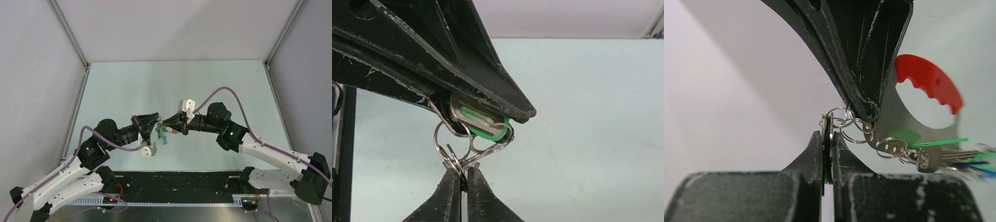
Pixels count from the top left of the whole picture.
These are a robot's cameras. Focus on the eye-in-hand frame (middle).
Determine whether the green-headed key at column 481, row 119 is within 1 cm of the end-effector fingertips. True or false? false
